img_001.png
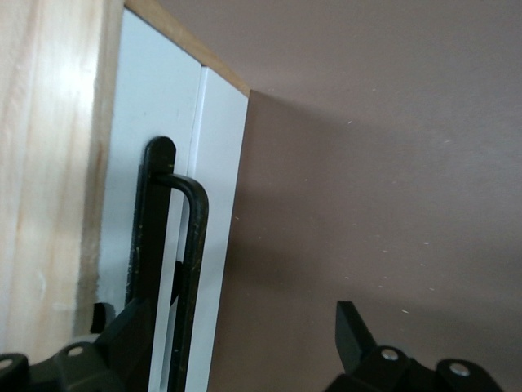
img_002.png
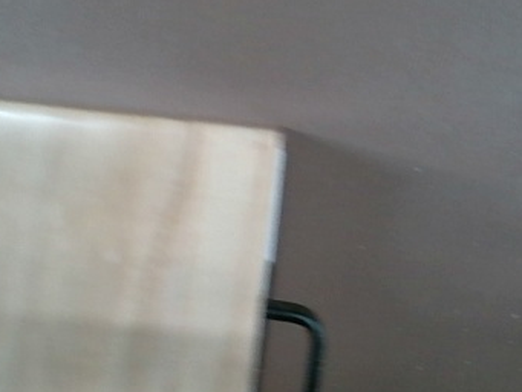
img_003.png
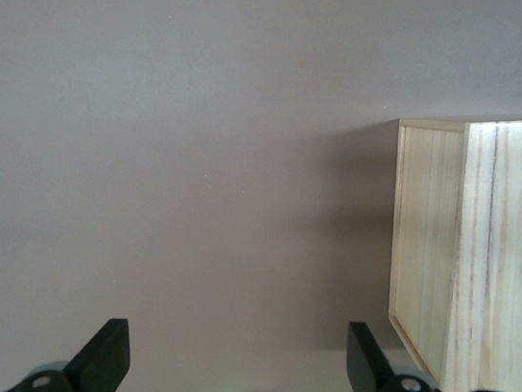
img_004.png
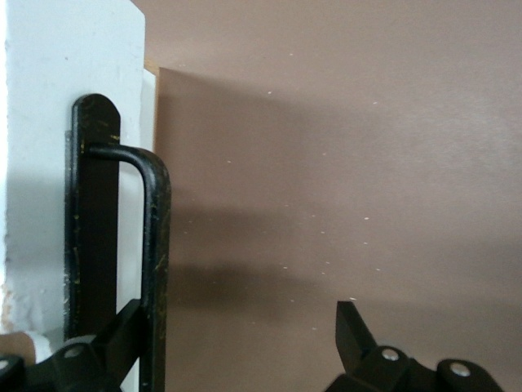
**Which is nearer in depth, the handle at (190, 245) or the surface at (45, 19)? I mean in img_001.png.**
Going with the surface at (45, 19).

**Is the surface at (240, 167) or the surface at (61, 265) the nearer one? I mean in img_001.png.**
the surface at (61, 265)

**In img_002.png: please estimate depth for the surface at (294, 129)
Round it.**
About 44 cm.

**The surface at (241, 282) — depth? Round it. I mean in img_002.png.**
24 cm or so.

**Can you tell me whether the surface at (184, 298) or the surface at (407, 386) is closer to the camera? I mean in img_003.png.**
The surface at (407, 386) is closer to the camera.

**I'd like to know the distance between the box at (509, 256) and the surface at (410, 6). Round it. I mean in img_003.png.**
It comes to 38 cm.

